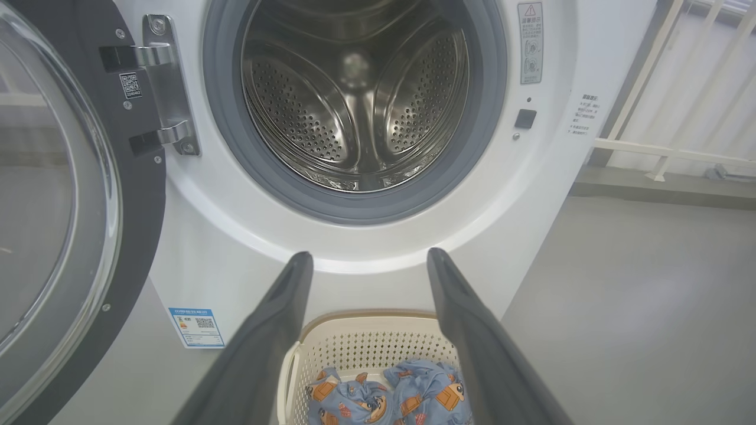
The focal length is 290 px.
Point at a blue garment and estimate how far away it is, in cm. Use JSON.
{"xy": [352, 402], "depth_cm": 40.3}
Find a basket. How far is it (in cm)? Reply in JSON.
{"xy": [361, 344], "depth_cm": 51.9}
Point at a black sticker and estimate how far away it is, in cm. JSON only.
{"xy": [132, 90], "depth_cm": 24.6}
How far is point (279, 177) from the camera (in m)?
0.371
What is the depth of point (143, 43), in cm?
26.7
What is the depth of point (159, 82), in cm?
27.6
